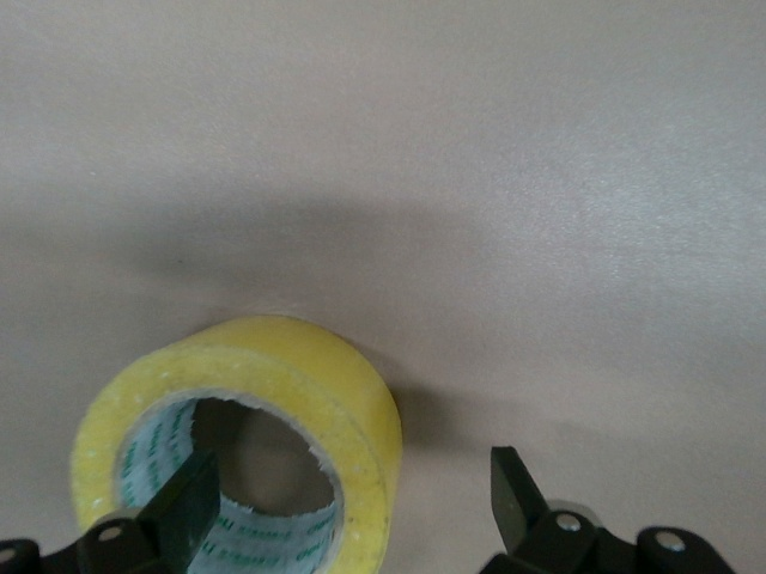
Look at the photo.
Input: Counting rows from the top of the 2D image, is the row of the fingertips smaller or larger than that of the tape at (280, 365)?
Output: larger
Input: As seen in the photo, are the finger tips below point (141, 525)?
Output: no
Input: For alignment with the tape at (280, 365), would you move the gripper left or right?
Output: left
